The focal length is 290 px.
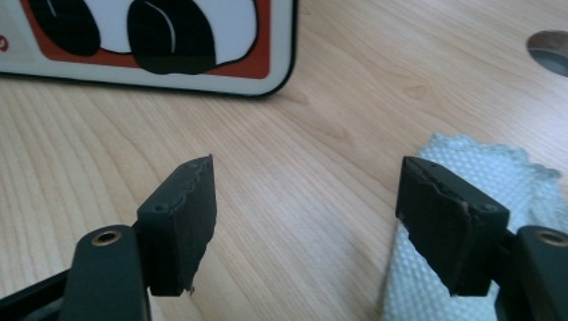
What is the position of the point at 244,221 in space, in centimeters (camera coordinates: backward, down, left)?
(-14.3, 3.0, 1.9)

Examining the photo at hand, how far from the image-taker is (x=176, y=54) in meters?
0.165

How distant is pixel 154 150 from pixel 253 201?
0.066m

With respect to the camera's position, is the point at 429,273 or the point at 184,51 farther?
the point at 184,51

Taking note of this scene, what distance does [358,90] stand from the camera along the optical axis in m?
0.183

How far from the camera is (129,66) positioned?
6.87 inches

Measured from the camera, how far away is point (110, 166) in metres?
0.161

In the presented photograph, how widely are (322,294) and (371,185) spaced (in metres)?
0.059

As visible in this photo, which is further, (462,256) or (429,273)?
(429,273)

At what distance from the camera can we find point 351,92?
0.598 ft

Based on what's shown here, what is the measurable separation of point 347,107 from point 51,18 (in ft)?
0.573

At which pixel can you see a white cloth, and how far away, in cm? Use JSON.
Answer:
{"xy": [493, 173], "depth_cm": 12.7}

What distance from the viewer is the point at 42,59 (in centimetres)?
17.8

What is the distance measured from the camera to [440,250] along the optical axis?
0.078m

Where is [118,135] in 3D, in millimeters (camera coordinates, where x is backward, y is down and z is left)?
(-172, -15, 97)

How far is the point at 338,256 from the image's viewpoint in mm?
133

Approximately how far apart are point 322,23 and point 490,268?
199mm
